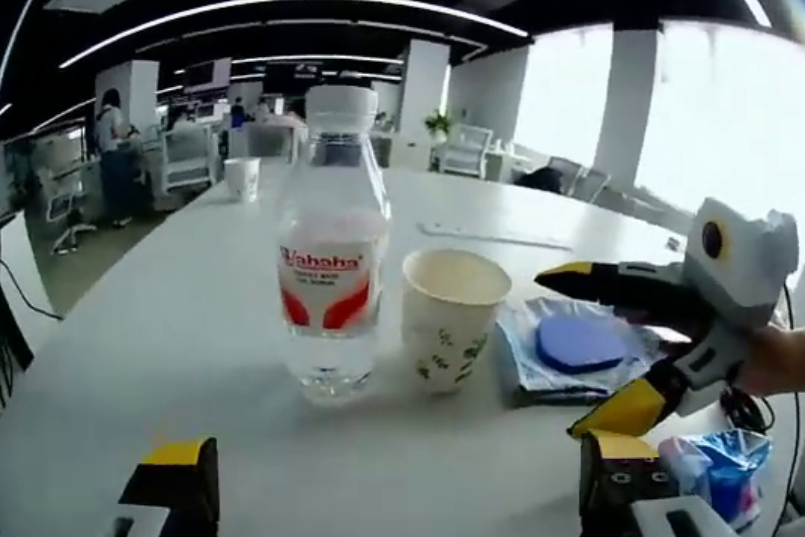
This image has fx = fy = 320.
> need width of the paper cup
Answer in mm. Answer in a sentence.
Edge to edge, the paper cup spans 54 millimetres.
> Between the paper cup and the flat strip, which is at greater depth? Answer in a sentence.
In terms of distance to the camera, between the paper cup and the flat strip the larger belongs to the flat strip.
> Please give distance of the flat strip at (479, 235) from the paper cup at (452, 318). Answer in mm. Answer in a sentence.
The flat strip and the paper cup are 370 millimetres apart.
